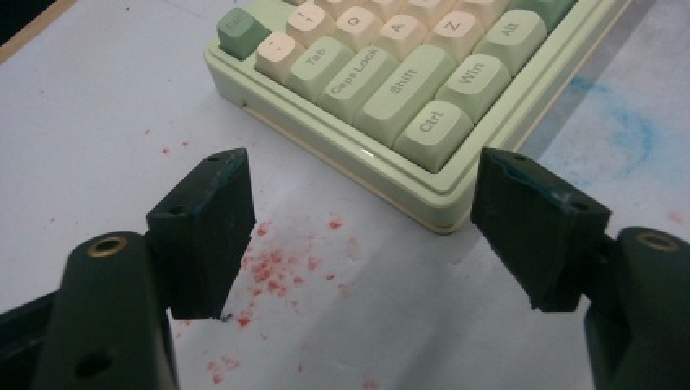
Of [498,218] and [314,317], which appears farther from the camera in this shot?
[314,317]

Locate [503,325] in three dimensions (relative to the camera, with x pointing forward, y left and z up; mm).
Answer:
(110, -49, -41)

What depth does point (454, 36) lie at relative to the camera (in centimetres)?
12.8

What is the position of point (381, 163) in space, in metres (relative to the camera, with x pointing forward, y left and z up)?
(0.123, -0.013, 0.011)

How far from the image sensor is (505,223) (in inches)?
3.63

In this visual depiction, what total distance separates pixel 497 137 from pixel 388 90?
0.133 ft

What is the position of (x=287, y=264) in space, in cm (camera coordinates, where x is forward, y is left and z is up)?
(14.0, 2.3, -2.7)

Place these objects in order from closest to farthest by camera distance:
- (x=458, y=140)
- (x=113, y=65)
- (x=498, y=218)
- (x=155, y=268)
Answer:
1. (x=155, y=268)
2. (x=498, y=218)
3. (x=458, y=140)
4. (x=113, y=65)

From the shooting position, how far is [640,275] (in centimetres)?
6.2

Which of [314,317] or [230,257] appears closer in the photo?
[230,257]

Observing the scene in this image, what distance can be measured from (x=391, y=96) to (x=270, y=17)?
8.4cm

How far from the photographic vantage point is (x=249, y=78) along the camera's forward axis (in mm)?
155

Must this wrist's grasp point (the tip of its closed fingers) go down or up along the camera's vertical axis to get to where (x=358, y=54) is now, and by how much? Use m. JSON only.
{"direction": "up", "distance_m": 0.051}

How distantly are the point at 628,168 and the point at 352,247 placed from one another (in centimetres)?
10.0

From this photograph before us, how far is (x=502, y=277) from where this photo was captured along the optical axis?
0.381 feet

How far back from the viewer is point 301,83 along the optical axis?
139 millimetres

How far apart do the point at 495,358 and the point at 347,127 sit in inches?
3.55

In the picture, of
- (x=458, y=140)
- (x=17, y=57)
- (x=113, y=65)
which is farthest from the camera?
(x=17, y=57)

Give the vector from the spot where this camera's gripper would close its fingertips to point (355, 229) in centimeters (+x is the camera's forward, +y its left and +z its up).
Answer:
(3.1, 0.1, -1.8)

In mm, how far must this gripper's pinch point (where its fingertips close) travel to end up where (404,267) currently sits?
39

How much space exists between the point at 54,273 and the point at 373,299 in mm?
159

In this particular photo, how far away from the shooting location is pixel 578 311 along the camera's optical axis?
0.348ft

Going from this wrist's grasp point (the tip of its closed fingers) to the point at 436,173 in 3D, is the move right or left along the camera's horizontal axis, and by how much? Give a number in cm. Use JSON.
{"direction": "right", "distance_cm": 2.5}

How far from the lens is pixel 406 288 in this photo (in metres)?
0.12

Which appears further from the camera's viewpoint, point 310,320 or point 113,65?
point 113,65

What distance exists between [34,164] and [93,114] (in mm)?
46

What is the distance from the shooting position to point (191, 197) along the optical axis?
79 millimetres
